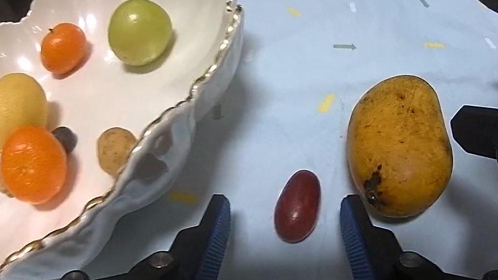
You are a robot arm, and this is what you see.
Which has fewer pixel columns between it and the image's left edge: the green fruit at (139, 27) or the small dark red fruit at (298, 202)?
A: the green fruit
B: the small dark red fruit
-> A
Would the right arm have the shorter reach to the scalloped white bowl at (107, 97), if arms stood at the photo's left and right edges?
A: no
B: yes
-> A
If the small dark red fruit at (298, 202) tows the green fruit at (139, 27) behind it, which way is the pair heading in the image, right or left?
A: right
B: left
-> A
